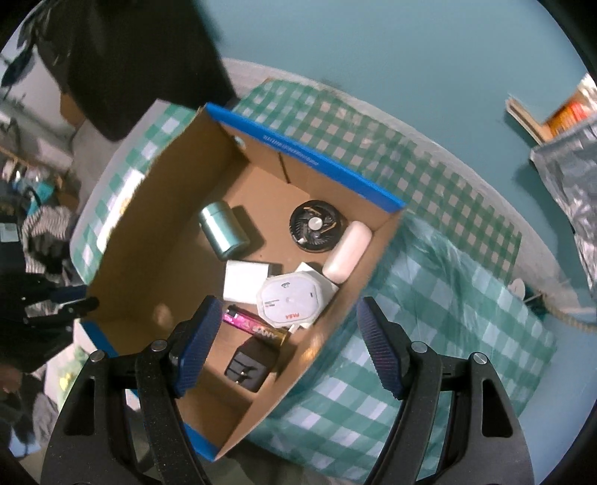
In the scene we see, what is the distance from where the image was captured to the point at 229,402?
0.252m

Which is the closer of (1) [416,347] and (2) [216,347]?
(1) [416,347]

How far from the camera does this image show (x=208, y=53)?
2.232 ft

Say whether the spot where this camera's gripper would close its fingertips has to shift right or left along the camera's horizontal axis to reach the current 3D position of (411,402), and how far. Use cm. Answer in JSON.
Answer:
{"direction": "right", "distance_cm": 3.5}

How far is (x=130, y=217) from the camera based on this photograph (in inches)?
8.13

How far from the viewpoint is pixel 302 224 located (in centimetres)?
26.0

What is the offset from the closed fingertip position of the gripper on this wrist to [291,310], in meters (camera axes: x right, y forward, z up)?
(0.001, 0.093, -0.033)

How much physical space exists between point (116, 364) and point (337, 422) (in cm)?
29.5

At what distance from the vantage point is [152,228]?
248 mm

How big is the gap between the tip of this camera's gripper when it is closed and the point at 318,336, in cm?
8.3

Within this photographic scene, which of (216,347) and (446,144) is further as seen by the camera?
(446,144)

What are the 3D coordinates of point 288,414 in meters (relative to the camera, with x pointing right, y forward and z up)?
(-0.001, 0.244, -0.232)

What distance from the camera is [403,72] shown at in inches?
16.70

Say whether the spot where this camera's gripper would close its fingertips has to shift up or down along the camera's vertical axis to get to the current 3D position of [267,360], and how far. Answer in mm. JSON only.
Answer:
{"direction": "down", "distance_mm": 86}

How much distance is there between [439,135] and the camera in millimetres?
538

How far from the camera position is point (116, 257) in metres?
0.210

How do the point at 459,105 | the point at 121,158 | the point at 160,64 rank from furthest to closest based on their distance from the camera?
1. the point at 160,64
2. the point at 459,105
3. the point at 121,158

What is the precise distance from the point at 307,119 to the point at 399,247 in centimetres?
60.8

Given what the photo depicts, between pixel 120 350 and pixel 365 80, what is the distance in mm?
825

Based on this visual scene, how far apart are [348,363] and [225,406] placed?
0.575ft

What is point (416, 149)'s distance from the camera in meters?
0.610

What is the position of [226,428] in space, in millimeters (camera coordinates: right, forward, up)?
(-75, 200, -225)

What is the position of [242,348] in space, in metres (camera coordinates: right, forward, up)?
(-0.047, 0.213, -0.109)

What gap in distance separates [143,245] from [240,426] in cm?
24.6

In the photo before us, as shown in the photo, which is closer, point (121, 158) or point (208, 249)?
point (208, 249)

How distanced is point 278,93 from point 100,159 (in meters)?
0.904

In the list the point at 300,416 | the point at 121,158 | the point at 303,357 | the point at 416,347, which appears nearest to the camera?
the point at 416,347
